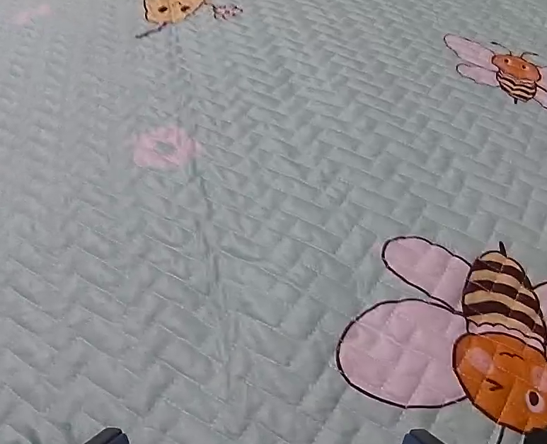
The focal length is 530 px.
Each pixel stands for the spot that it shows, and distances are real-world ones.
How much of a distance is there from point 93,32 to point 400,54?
307mm

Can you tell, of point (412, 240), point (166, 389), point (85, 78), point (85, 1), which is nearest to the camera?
point (166, 389)

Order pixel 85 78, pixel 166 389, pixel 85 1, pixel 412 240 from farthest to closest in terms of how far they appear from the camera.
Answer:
pixel 85 1
pixel 85 78
pixel 412 240
pixel 166 389

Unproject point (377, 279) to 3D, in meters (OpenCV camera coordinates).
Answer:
(0.058, 0.032, 0.293)

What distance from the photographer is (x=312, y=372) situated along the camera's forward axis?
255 mm

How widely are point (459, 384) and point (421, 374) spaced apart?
21mm

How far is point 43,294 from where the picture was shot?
0.943ft

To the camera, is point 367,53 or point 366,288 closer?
point 366,288

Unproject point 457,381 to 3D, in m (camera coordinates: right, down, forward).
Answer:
(0.095, 0.079, 0.250)

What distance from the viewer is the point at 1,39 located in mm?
526

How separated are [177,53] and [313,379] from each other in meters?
0.34

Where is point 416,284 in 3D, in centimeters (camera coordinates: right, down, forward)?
(8.1, 3.4, 29.0)

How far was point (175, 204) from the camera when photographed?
333mm

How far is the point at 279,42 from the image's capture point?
1.572ft

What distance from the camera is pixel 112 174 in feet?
1.17

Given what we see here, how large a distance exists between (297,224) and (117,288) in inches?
4.46

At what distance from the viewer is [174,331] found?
0.27 meters

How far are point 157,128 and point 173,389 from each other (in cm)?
21.1

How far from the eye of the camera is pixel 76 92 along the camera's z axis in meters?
0.43

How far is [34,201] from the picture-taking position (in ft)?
1.11

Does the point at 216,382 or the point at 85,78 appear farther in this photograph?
the point at 85,78

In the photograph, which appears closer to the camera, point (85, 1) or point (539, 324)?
point (539, 324)

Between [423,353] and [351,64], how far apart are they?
28.2cm
